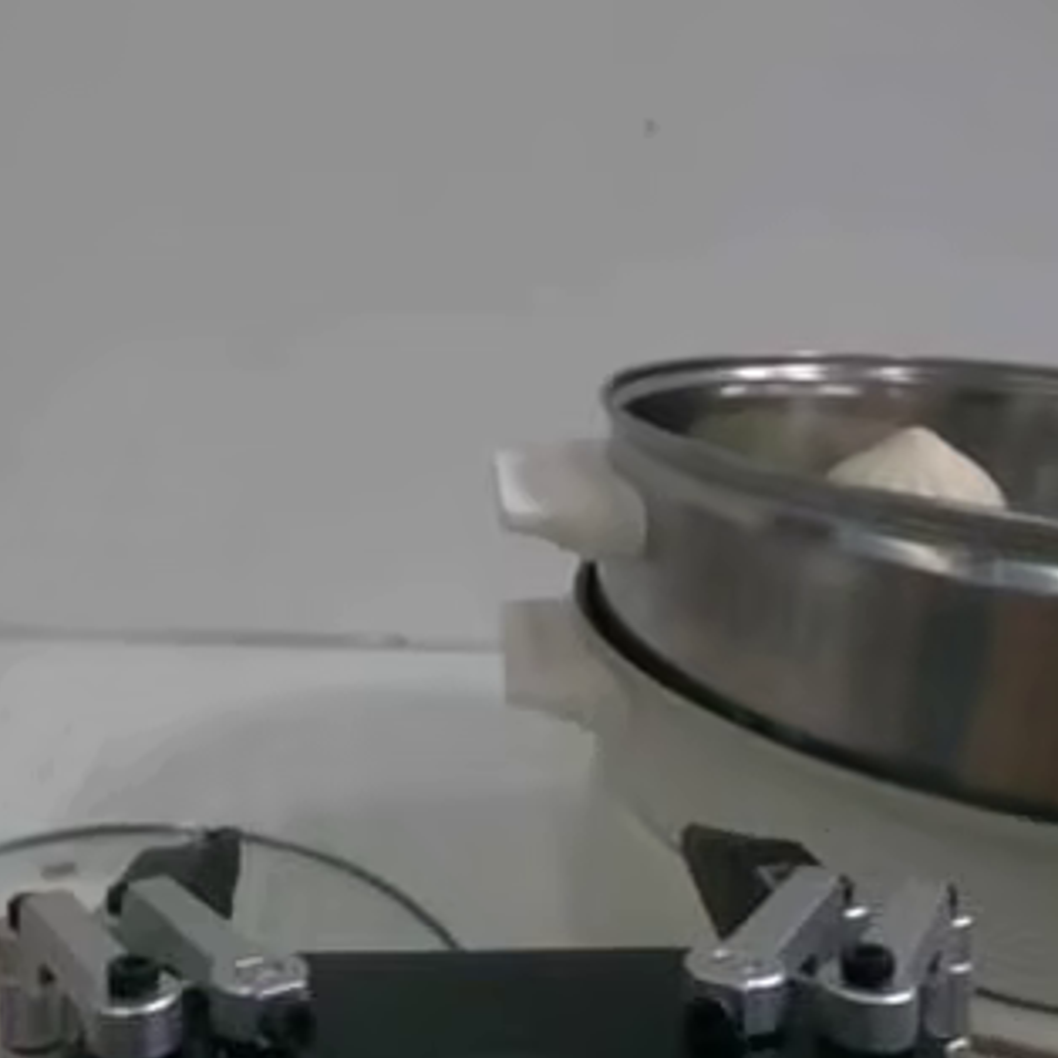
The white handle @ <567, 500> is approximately 1.7 inches in width.
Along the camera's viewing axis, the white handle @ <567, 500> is 13.7 inches out.
